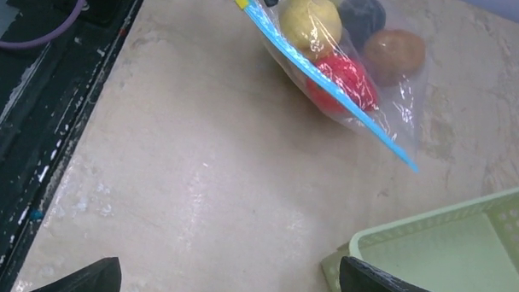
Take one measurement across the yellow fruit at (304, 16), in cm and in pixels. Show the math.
Actual size: about 7.8 cm
Endpoints: (288, 0), (334, 46)
Size in pixels = sqrt((334 - 288)^2 + (46 - 0)^2) = 65 px
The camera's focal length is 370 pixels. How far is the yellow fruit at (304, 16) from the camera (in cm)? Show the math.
Distance = focal length * actual size / size in pixels = 370 * 7.8 / 65 = 44.4 cm
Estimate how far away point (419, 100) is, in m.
0.56
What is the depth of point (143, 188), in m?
0.40
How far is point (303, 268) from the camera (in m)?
0.40
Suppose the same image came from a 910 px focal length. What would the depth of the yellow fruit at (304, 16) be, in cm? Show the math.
Distance = focal length * actual size / size in pixels = 910 * 7.8 / 65 = 109.2 cm
